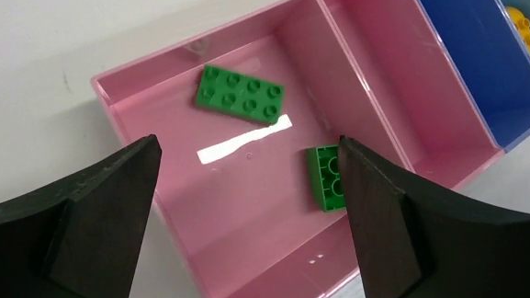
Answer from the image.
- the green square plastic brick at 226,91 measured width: 3.0 cm
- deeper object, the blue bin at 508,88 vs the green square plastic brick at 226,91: The blue bin
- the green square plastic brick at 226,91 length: 6.3 cm
